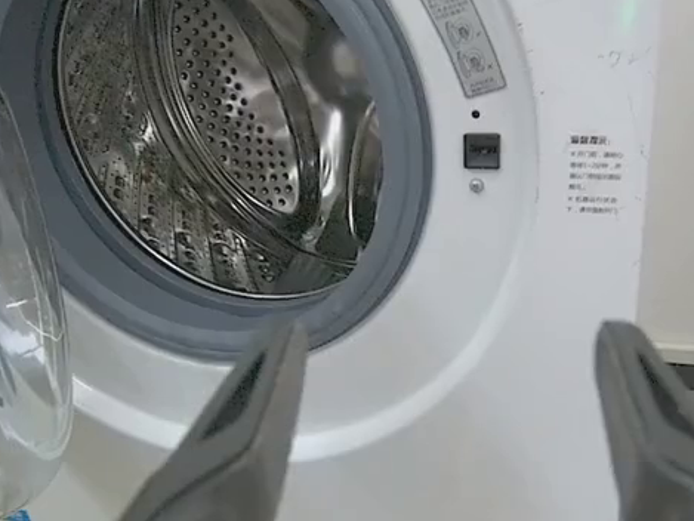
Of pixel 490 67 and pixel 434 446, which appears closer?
pixel 490 67

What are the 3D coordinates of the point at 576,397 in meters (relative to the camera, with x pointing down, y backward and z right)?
(0.091, -0.466, 0.152)

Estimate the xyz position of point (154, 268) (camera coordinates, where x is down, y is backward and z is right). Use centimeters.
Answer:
(0.8, -64.2, -16.1)

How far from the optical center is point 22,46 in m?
0.549

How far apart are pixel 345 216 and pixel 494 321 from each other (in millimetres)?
462

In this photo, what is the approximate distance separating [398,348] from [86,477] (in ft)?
1.041

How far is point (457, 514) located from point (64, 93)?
0.450m

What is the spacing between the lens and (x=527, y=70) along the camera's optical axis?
0.400 meters

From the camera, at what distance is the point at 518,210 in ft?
1.465

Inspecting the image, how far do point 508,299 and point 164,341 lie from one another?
27.5 centimetres

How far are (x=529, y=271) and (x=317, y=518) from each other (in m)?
0.281

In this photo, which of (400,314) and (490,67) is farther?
(400,314)

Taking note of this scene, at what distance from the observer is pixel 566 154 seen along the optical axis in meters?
0.407

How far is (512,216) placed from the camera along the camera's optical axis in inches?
17.72

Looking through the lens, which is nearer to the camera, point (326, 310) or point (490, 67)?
point (490, 67)

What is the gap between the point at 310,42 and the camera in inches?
33.32

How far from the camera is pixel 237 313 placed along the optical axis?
0.598 metres

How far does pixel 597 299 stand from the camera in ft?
1.423

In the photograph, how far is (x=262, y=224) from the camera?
0.934 m

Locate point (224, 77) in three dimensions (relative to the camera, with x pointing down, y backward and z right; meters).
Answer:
(-0.212, -0.885, -0.140)
